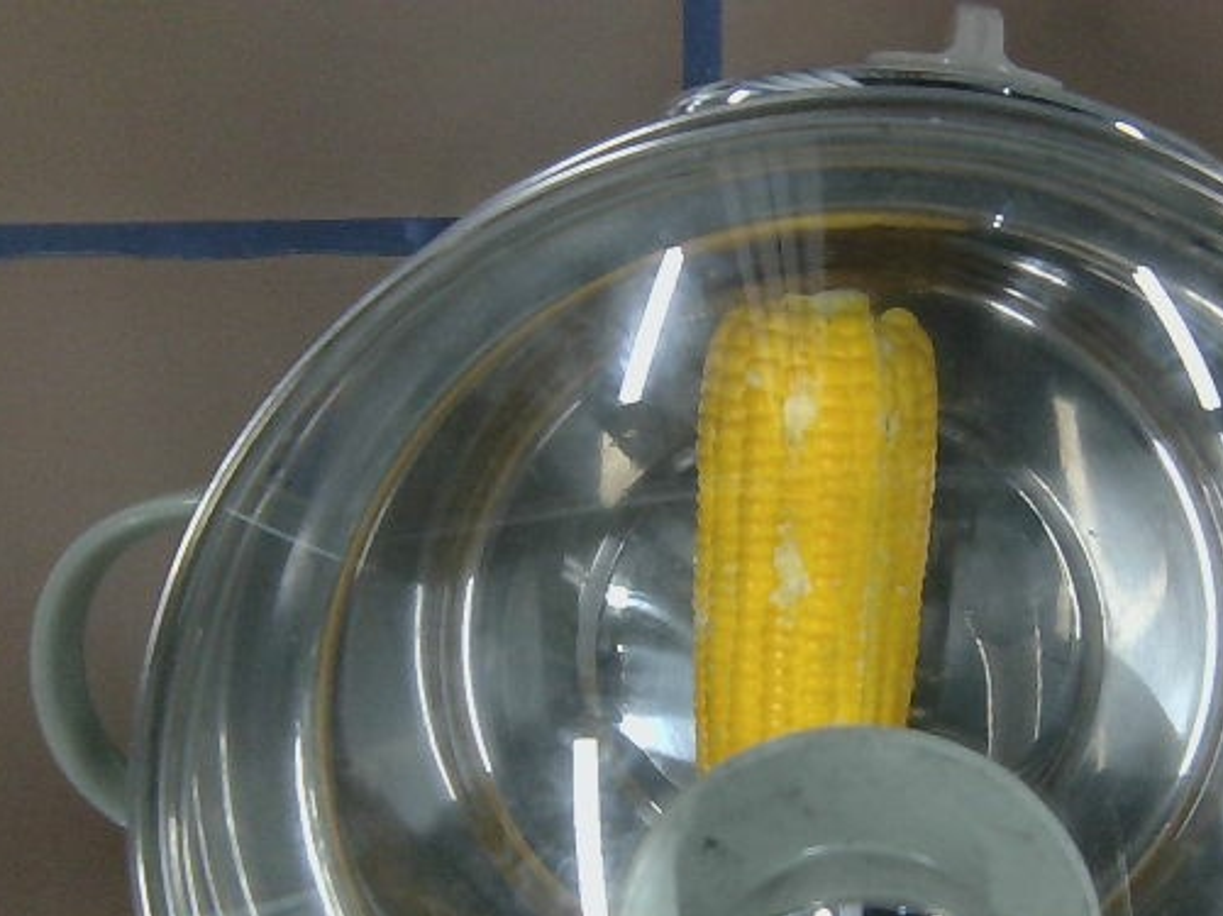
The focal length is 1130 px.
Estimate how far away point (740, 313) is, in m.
0.227
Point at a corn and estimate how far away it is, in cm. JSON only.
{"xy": [821, 389], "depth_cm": 22.4}
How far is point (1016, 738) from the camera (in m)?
0.305
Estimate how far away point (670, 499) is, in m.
0.284
